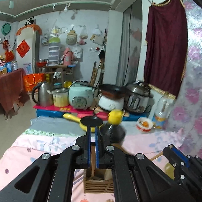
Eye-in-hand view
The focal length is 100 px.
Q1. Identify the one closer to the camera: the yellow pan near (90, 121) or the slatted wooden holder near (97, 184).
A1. the slatted wooden holder

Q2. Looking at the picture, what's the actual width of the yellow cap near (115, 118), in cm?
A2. 3.7cm

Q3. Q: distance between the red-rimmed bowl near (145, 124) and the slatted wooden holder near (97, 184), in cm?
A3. 52.8cm

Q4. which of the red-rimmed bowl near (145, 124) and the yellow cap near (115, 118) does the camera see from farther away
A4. the red-rimmed bowl

